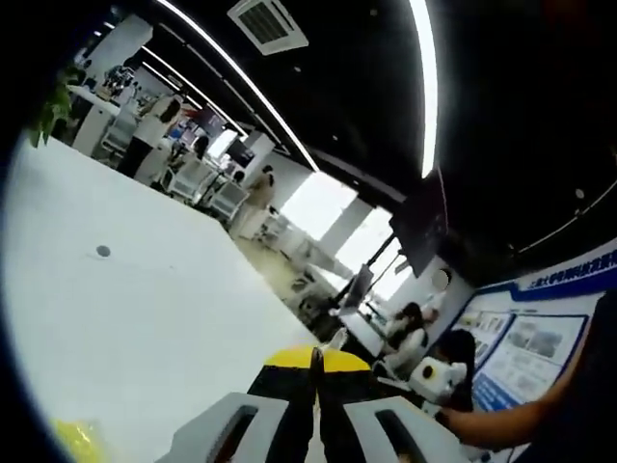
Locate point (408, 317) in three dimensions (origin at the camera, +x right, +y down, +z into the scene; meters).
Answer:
(0.846, 0.621, 1.738)

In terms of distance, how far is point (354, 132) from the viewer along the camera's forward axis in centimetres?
313.3

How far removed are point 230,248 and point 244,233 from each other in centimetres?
336.0

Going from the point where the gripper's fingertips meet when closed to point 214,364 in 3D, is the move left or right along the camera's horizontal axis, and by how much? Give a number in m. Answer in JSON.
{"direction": "left", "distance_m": 0.200}

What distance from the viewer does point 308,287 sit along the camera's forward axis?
7.331 feet

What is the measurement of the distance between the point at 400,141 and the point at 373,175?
148.1 cm

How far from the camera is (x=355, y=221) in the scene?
494.7 cm

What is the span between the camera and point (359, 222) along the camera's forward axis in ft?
16.11

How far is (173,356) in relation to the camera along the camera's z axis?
252 millimetres

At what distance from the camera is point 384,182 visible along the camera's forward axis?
13.116 feet

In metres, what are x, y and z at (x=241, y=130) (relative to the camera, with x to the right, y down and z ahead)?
(-2.605, -4.084, 5.627)

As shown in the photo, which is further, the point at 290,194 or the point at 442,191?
the point at 290,194

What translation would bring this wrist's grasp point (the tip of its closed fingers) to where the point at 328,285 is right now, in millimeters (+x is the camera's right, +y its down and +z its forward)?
(100, 293, 2001)

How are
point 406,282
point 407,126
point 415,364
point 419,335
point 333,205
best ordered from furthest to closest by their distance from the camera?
point 333,205 > point 406,282 > point 407,126 > point 419,335 > point 415,364

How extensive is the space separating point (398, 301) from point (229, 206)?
3.75 metres

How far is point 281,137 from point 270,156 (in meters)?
1.24

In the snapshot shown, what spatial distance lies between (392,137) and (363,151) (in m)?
0.97

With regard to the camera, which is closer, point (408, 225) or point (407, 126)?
point (408, 225)

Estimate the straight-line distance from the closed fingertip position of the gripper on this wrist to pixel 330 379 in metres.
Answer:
0.05

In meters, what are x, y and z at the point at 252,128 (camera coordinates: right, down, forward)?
(-2.210, -4.079, 5.598)

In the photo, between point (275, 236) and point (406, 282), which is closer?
point (406, 282)

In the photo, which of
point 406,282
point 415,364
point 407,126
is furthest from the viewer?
point 406,282

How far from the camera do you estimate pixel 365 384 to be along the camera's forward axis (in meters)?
0.07

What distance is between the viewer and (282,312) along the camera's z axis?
755 mm

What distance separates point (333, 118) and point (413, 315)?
10.932 feet

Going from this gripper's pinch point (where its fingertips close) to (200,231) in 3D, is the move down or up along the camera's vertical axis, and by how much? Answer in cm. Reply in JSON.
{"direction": "up", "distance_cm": 13.9}

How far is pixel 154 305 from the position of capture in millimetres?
306
